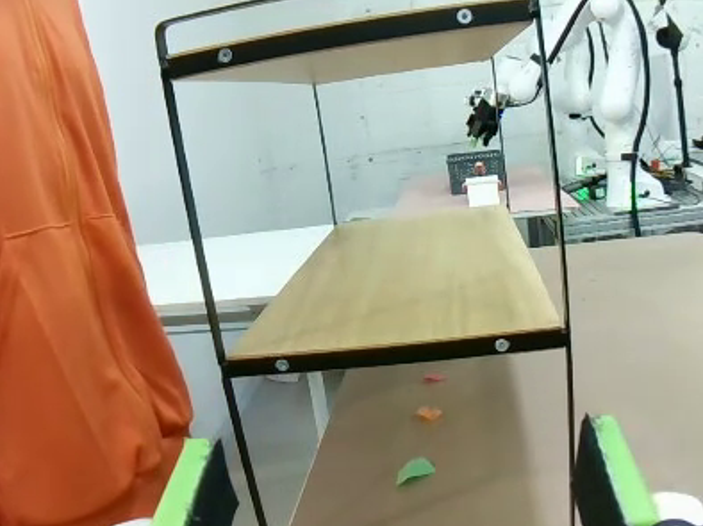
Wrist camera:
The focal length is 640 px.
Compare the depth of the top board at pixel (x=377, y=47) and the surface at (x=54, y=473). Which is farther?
the surface at (x=54, y=473)
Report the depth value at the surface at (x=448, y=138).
140.0 inches
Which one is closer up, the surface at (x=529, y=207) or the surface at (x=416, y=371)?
the surface at (x=416, y=371)
